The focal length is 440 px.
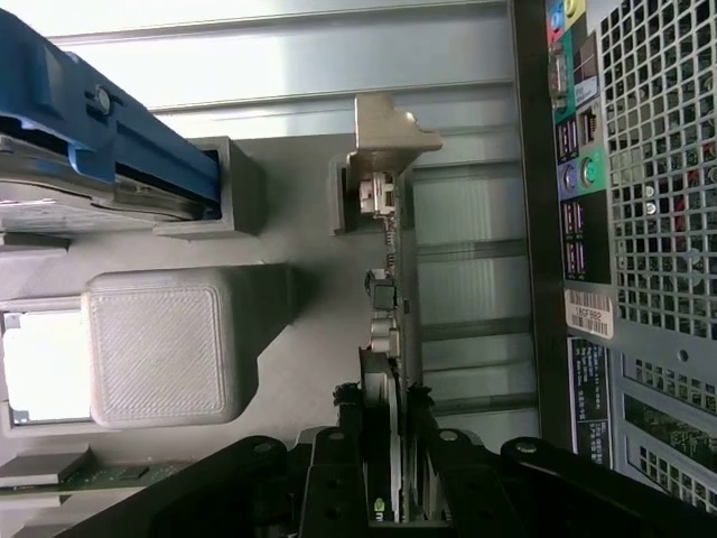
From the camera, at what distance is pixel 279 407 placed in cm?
21.8

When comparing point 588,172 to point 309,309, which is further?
point 309,309

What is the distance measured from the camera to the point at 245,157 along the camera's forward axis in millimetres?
197

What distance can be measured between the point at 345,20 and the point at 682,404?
21.5 cm

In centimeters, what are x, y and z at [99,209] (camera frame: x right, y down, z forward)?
(-7.7, -2.0, 13.1)

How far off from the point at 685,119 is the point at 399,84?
127 mm

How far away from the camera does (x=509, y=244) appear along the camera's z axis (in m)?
0.219

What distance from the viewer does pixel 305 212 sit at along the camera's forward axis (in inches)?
8.49

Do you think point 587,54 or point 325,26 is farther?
point 325,26

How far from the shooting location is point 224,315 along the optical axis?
3.04 inches

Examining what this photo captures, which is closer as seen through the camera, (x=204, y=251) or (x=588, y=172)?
(x=588, y=172)

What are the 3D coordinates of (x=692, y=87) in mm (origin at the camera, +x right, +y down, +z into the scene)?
(95, -53, 124)

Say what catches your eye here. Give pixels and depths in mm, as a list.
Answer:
- gpu (385, 325): 152 mm

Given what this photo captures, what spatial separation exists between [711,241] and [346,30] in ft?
0.588

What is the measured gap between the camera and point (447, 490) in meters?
0.082

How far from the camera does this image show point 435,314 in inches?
8.73

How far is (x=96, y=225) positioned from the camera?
0.615 ft

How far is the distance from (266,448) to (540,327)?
0.502ft
